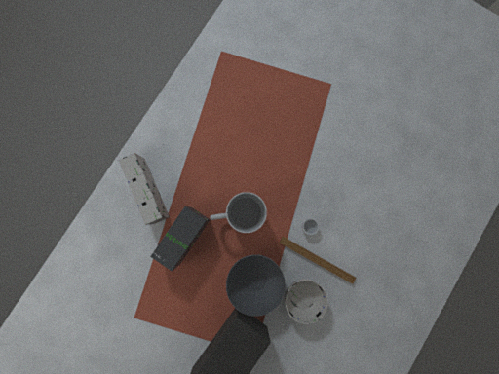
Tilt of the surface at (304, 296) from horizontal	0 degrees
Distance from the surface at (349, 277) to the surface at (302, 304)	12 centimeters
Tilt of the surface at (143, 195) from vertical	90 degrees
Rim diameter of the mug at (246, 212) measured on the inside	7 centimeters
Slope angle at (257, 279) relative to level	0 degrees
